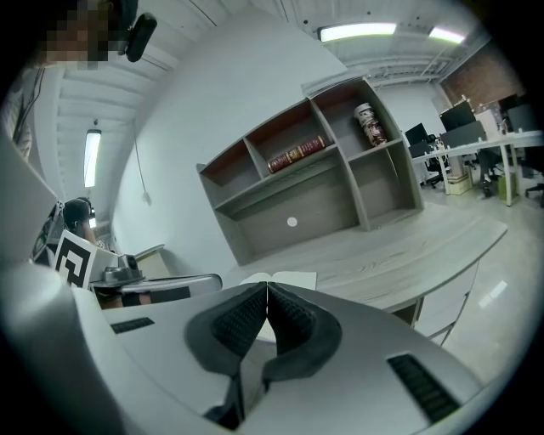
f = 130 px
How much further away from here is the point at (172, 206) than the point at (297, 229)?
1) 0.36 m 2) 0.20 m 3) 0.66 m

1)

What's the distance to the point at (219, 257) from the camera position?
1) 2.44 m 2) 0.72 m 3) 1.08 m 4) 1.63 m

3)

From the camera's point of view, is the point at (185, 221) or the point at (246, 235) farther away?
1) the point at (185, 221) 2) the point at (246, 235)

1)

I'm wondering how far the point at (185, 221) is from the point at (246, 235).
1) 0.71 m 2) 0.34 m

1)

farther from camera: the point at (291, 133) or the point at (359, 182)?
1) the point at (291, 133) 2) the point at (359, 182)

1)

